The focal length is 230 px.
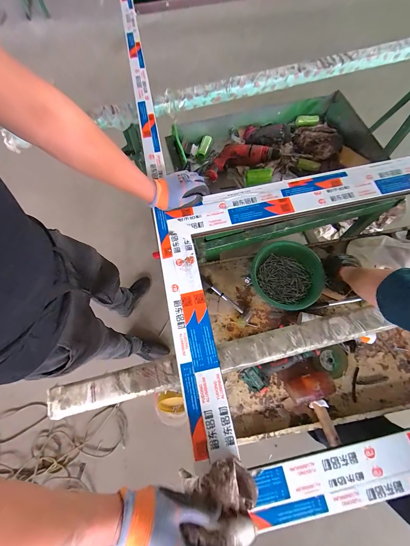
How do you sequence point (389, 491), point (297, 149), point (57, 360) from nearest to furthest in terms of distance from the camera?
point (389, 491) < point (57, 360) < point (297, 149)

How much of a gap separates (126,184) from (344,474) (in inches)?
25.08

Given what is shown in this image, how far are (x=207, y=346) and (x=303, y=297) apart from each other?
44.8cm

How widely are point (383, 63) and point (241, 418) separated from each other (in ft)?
4.789

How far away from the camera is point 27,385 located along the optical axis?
1342 millimetres

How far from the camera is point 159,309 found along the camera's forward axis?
151.4 cm

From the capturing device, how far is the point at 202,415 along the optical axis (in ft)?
1.324

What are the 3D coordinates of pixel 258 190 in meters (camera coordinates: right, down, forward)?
(0.134, -0.207, 0.574)

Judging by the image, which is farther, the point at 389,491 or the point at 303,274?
the point at 303,274

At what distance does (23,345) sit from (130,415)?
0.998 m

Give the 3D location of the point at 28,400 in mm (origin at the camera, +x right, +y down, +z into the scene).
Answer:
(-998, 722, 1294)

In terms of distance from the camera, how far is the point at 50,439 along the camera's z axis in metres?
1.157

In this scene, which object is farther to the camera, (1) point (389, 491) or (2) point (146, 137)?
(2) point (146, 137)

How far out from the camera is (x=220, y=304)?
30.73 inches

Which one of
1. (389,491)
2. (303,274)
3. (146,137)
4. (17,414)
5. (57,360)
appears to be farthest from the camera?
(17,414)

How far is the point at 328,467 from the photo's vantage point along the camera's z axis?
0.375 metres

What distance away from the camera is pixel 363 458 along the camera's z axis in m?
0.377

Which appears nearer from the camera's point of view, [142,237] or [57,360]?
[57,360]

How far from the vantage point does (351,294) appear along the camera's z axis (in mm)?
770

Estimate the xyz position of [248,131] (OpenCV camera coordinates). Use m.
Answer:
(0.176, -0.571, 0.921)

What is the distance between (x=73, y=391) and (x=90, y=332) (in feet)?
0.446

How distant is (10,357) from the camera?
15.18 inches
